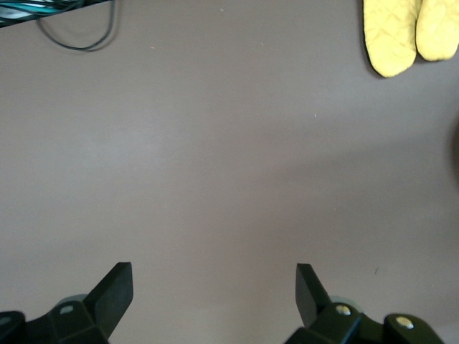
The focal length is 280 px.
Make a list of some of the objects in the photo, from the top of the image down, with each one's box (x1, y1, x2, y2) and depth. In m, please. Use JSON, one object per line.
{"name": "yellow quilted oven mitt", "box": [416, 0, 459, 61], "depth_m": 0.526}
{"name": "yellow quilted oven mitt", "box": [364, 0, 422, 77], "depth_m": 0.539}

